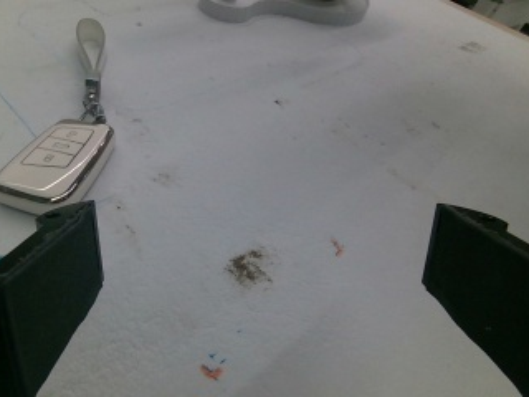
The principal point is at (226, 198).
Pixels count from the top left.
1. Please provide the camera-relative position of the orange fleck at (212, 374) as an (x, y, z) triple in cm, using the convention x right, y down, z forward.
(-0.6, 7.3, 14.8)
2. Express the location of the car key fob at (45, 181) relative to the camera as a 3D vector in cm, with the axes being x right, y down, z forward.
(-8.9, -0.9, 17.6)
